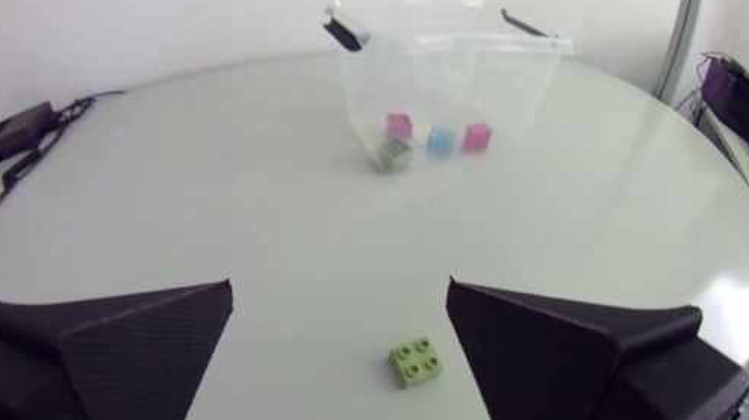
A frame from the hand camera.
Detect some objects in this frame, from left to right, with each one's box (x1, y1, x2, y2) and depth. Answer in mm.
1. green toy brick: [377, 139, 413, 171]; 395 mm
2. pink toy block: [386, 113, 413, 139]; 376 mm
3. green toy brick: [390, 337, 442, 388]; 235 mm
4. blue toy block: [427, 127, 455, 157]; 405 mm
5. pink toy block: [463, 124, 492, 151]; 420 mm

